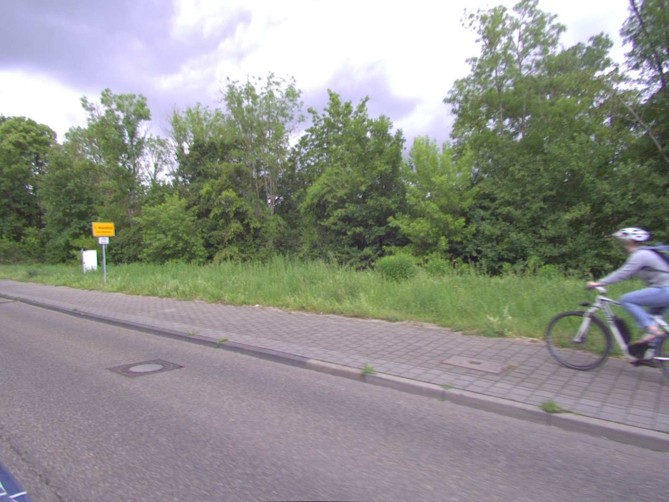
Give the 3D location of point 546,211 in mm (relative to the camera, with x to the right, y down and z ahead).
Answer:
(10872, -1969, 21978)

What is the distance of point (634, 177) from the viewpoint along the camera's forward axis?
1967 cm

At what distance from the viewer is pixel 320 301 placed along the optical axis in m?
9.60

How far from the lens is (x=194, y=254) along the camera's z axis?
119 ft

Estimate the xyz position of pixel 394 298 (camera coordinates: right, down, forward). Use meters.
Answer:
(1.39, 1.09, 9.89)

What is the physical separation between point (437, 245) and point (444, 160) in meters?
4.40

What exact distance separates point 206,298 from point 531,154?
21.8 m

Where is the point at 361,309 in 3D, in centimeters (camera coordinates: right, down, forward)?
(59, 125, 916)

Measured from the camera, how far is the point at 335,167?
32.7 metres

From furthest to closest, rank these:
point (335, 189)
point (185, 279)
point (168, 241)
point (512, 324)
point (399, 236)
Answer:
point (168, 241) > point (335, 189) > point (399, 236) > point (185, 279) > point (512, 324)

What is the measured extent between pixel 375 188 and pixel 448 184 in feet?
17.4

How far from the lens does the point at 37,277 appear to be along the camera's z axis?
24776 millimetres

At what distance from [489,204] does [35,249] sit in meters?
54.5

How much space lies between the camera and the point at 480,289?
33.8 feet

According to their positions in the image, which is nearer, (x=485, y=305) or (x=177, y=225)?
(x=485, y=305)

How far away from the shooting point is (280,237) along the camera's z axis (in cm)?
3506

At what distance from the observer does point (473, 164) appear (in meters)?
25.5

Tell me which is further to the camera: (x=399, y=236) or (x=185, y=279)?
(x=399, y=236)

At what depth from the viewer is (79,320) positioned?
405 inches

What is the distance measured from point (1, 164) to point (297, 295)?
61184 millimetres

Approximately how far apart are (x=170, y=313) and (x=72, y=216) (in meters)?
45.9

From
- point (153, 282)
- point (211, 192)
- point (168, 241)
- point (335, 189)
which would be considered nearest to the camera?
point (153, 282)
